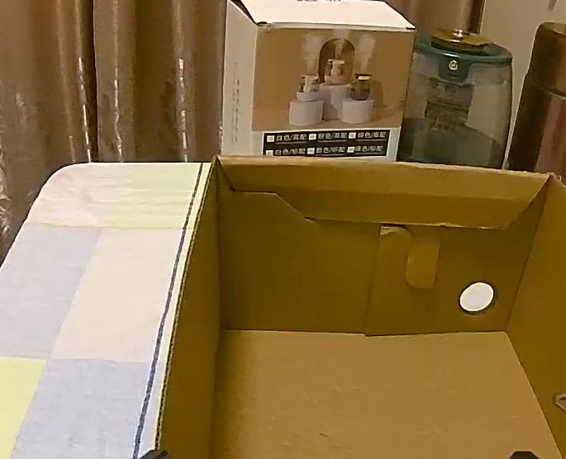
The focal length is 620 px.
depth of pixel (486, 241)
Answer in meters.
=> ~0.383 meters
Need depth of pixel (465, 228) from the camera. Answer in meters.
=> ~0.378 meters
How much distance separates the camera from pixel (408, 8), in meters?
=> ~1.416 meters
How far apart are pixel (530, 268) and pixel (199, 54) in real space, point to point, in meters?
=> ~1.146 meters
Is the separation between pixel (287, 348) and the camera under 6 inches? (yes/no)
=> no
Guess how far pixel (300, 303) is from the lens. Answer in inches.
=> ~16.1 inches
